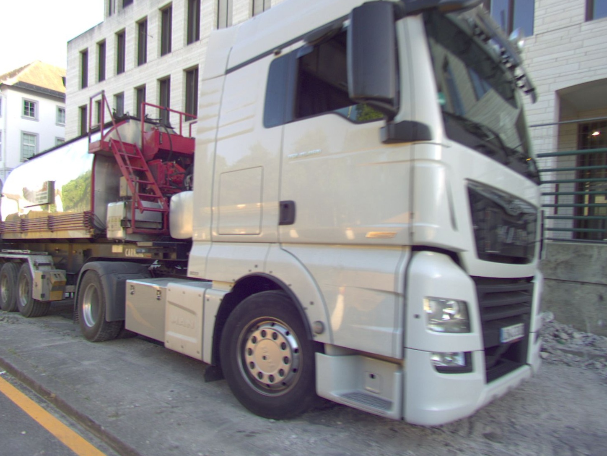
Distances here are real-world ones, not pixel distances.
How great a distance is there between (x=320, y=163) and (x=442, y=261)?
3.52 feet

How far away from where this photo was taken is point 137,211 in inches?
222

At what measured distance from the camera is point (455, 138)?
8.33 feet

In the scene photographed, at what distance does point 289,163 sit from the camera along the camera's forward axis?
320 centimetres

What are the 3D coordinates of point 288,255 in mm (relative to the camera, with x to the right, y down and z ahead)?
(-112, 199, 3143)

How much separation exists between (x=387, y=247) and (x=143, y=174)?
5.41 m

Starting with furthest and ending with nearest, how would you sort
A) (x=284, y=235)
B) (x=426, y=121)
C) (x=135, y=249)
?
(x=135, y=249), (x=284, y=235), (x=426, y=121)

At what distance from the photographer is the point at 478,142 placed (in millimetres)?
2675

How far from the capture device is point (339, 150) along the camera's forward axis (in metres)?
2.88

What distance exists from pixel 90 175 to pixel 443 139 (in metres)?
5.58

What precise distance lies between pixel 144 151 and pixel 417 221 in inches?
198

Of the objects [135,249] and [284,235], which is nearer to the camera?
[284,235]

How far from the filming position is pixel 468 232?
8.14 ft

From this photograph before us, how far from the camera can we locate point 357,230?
2.76 m

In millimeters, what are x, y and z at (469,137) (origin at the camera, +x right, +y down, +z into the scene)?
(1037, -550, 2672)

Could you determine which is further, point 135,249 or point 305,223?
point 135,249

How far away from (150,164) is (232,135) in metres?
2.87

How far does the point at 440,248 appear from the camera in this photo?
8.45 ft

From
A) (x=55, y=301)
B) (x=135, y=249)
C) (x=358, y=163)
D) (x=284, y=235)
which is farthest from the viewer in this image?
(x=55, y=301)

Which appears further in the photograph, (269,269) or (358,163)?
(269,269)

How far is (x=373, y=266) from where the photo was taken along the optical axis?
265 centimetres

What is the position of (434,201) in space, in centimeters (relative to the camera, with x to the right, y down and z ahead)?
(75, -15, 244)

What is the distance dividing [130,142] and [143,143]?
0.76 ft
